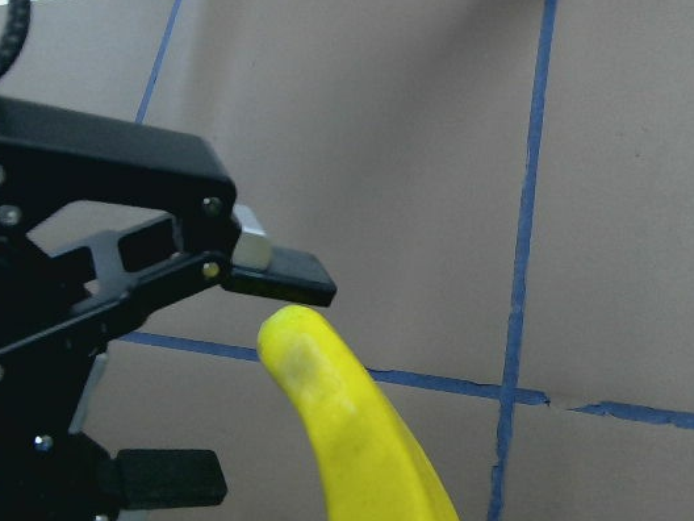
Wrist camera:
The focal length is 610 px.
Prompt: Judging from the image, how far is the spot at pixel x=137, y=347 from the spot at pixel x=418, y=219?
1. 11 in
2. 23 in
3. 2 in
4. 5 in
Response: 1

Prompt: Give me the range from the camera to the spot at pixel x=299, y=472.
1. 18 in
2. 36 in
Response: 1

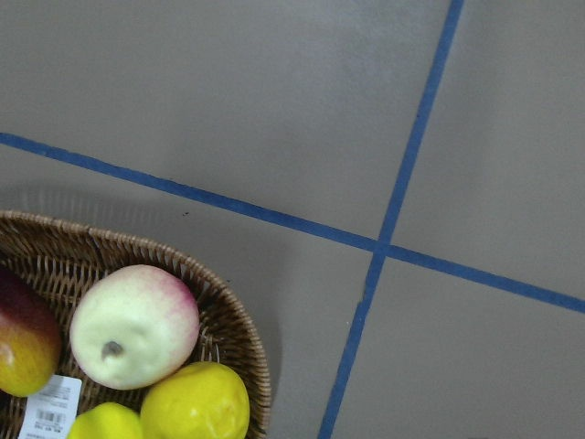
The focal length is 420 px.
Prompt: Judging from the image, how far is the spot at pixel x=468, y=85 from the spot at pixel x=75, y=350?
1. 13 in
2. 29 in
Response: 1

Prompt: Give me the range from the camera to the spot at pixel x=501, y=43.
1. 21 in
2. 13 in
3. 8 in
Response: 2

